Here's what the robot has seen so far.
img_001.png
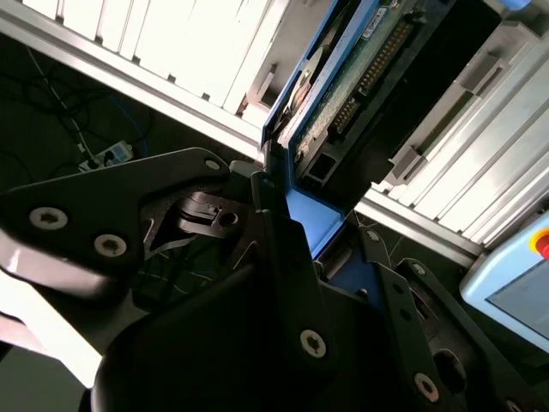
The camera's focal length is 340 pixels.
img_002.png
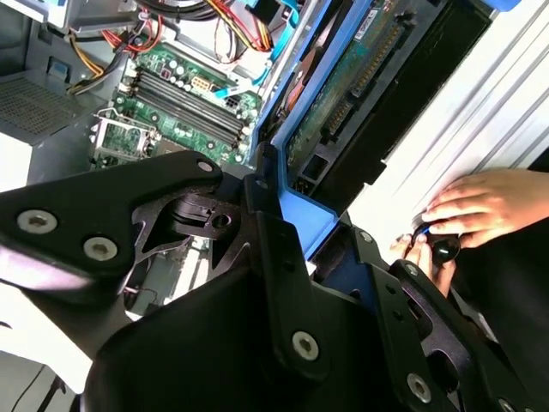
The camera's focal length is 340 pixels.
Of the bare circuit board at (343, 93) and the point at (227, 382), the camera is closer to the point at (227, 382).
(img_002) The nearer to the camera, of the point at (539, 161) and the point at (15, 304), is the point at (15, 304).
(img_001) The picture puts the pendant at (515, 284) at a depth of 43.4 centimeters.
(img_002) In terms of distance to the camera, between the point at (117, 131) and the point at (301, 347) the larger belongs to the point at (117, 131).
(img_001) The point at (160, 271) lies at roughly 158.2 centimeters from the camera.
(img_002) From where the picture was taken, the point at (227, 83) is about 39.3 centimeters away.
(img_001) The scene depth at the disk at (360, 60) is 12.1 centimeters.
